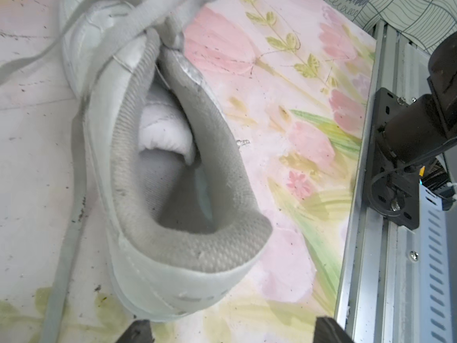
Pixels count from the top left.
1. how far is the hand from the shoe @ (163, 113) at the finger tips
Estimated at 10.9 cm.
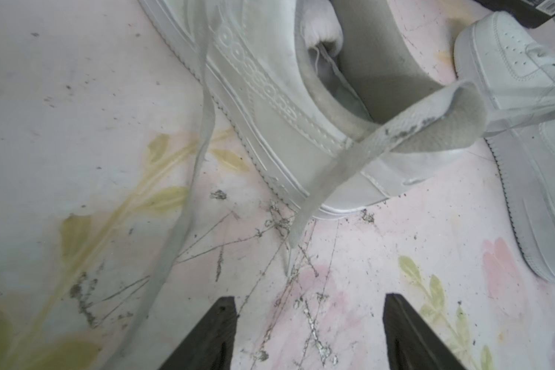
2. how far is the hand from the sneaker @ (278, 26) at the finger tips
Estimated at 10.4 cm.
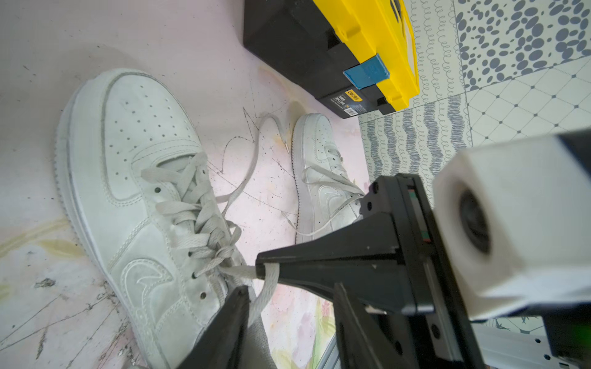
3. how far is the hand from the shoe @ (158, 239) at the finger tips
Estimated at 11.0 cm.
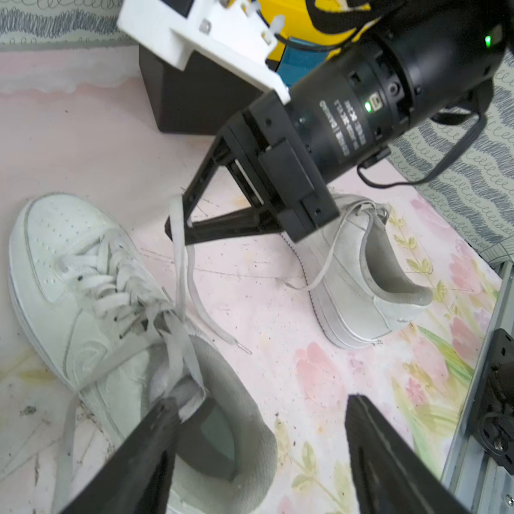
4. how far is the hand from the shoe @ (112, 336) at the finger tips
Estimated at 13.2 cm.
